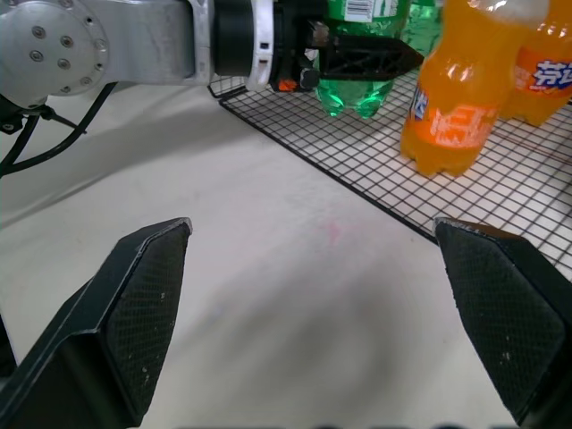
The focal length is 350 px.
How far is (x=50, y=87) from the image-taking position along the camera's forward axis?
7.98 inches

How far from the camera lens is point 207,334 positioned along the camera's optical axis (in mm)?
192

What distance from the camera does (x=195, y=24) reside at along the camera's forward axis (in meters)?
0.211

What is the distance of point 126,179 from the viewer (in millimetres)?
294

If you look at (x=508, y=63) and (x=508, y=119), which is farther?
(x=508, y=119)

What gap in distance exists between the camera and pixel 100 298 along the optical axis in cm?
6.2

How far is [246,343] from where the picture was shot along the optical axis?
18.7 cm

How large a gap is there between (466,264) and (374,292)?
12.6cm

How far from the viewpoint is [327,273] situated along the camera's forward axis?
0.219 metres

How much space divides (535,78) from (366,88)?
0.506 ft

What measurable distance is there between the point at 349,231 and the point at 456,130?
103 millimetres

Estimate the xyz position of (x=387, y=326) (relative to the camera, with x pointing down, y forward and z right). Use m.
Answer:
(0.062, 0.191, 0.058)

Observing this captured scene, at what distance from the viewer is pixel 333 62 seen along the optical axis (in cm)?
23.7

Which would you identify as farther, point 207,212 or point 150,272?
point 207,212

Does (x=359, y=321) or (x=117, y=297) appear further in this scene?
(x=359, y=321)

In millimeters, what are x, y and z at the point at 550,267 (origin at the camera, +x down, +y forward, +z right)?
(11, 68, 53)

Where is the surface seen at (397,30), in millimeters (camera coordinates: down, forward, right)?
(-132, 252, 84)

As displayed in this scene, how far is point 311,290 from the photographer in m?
0.211

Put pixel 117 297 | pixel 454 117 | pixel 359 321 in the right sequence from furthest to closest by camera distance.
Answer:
1. pixel 454 117
2. pixel 359 321
3. pixel 117 297

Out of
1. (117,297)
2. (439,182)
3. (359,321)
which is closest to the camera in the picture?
(117,297)

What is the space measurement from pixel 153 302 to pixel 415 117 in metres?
0.235

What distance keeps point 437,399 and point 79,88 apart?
25.7 cm

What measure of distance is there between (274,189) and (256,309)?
10.6 centimetres
